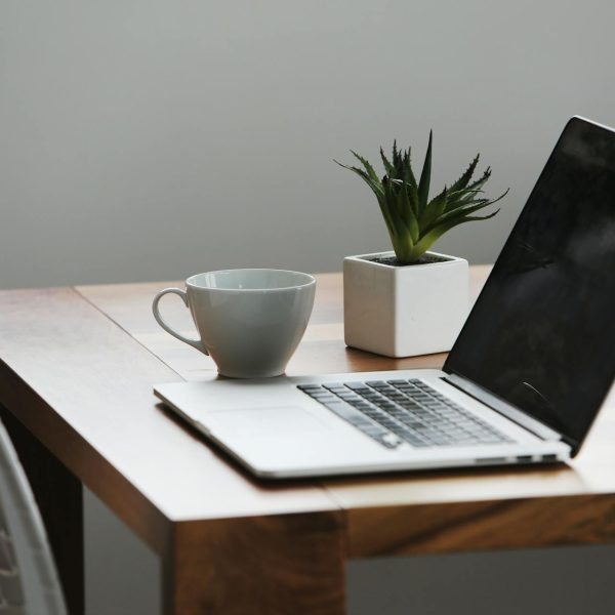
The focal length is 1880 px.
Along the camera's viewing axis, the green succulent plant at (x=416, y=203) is 149.6 cm out.
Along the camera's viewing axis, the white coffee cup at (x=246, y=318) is 140.3 cm out.
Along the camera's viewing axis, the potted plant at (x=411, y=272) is 148.8 cm out.
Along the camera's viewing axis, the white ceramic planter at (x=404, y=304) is 149.2 cm out.
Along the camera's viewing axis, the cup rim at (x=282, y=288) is 140.4 cm out.
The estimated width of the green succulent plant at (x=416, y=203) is 13.0 cm.
